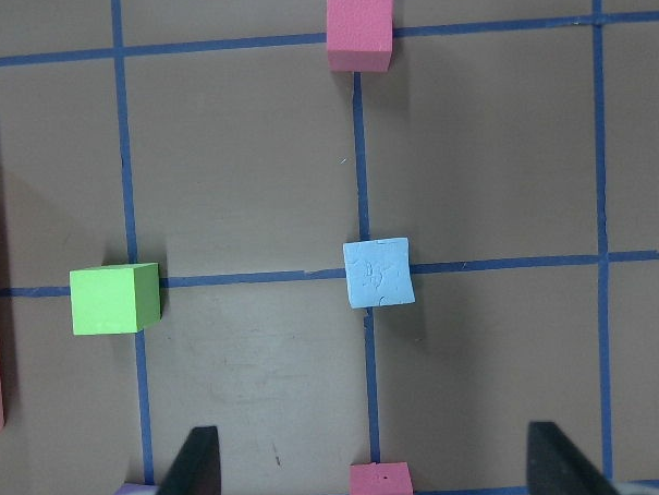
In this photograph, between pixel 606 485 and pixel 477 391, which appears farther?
pixel 477 391

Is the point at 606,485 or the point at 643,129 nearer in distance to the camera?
the point at 606,485

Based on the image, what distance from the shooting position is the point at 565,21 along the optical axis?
0.502 m

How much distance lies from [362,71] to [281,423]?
369 mm

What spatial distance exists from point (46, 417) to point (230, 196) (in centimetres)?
30.5

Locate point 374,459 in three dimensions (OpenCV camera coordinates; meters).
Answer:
(0.047, 0.221, 0.523)

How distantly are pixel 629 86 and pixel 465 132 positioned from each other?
0.168m

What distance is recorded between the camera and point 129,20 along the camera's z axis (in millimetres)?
515

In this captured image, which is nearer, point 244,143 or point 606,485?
point 606,485

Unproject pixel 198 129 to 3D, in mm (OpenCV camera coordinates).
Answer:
(-133, -120, 517)

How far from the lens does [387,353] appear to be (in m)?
0.519

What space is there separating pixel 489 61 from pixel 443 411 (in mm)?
358

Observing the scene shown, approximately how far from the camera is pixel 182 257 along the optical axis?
20.56 inches

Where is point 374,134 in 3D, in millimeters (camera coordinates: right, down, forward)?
(45, -114, 512)

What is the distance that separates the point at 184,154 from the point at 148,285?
13.7 cm

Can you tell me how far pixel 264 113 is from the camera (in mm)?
515

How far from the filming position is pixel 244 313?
0.522 m

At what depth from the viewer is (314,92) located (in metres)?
0.512

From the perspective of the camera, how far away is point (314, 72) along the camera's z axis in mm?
512

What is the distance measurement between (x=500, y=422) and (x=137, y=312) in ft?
1.238

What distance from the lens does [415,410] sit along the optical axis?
20.49 inches
